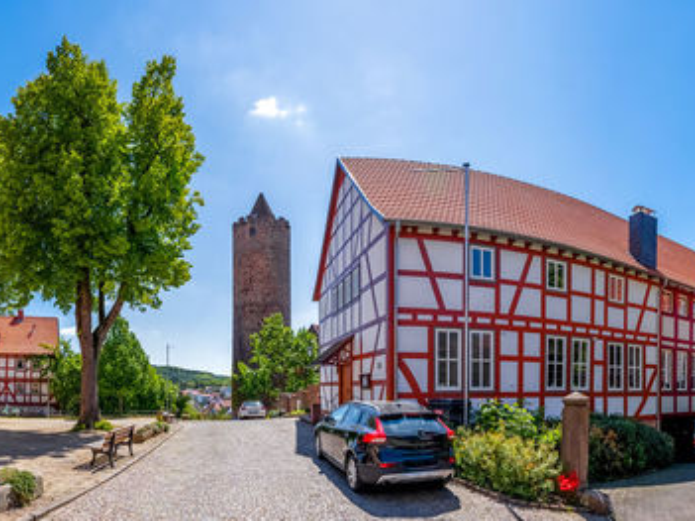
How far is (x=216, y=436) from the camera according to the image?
70.8 feet

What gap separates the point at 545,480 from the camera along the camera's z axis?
40.0 feet

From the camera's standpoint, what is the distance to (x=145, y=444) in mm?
18549

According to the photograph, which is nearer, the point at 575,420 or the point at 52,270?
the point at 575,420

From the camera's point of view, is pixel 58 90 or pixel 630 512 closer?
pixel 630 512

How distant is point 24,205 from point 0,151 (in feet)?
8.53

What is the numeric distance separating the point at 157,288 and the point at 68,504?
38.2ft

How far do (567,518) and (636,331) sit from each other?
54.7 ft

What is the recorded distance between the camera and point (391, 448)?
11.7m

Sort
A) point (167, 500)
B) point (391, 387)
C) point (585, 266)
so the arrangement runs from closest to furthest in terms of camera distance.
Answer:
point (167, 500) < point (391, 387) < point (585, 266)

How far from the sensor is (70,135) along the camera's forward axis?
20109mm

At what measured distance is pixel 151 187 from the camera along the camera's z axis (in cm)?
2034

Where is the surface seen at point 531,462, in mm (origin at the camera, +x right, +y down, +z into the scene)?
(3355, 3675, 12272)

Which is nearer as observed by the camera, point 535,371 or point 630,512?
point 630,512

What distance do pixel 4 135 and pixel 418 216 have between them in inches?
489

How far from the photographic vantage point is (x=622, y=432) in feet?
61.3

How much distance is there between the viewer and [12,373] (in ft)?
182

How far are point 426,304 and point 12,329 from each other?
48.3 metres

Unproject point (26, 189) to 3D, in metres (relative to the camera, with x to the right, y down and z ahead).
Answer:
(-9.32, -2.07, 19.95)

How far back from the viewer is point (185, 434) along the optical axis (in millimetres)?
22484

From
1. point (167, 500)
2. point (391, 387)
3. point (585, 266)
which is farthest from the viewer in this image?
point (585, 266)

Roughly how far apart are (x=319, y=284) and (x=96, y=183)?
14.8 metres

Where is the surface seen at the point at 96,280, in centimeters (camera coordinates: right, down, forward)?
(-755, 60, 2056)
